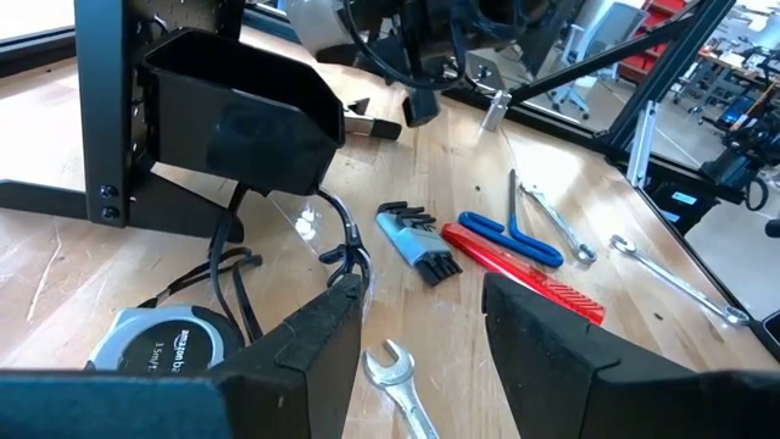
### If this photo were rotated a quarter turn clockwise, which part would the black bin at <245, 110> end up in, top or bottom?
Top

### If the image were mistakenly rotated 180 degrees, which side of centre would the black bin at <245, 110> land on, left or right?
Right

